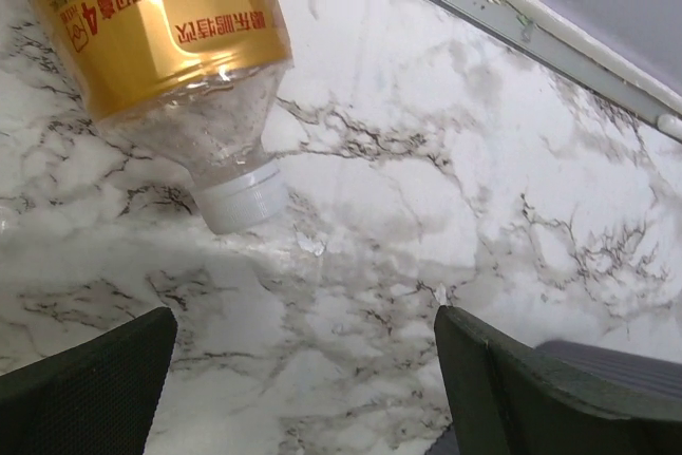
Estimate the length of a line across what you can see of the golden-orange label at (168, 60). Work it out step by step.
True size ~ 5.9 cm
Opposite edges: (61, 60), (282, 60)
Apparent size = 282 - 61 = 221 px
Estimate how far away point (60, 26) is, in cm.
11.4
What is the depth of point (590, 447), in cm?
6.5
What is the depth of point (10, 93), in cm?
14.8
